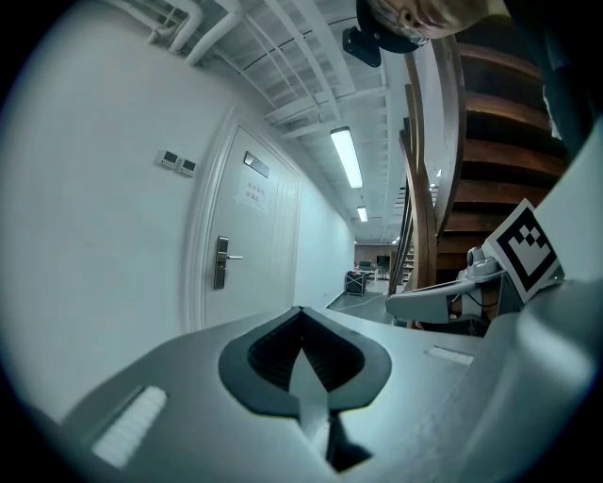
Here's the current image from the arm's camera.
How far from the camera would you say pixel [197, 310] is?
Approximately 0.650m
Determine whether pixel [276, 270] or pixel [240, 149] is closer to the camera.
Pixel [240, 149]
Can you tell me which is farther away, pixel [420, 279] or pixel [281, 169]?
Pixel [281, 169]
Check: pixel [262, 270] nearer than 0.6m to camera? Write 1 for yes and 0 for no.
0
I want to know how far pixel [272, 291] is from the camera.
Approximately 1.246m
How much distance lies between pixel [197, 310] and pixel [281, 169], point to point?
Approximately 1.369m
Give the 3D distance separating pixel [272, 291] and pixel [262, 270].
Approximately 0.250m
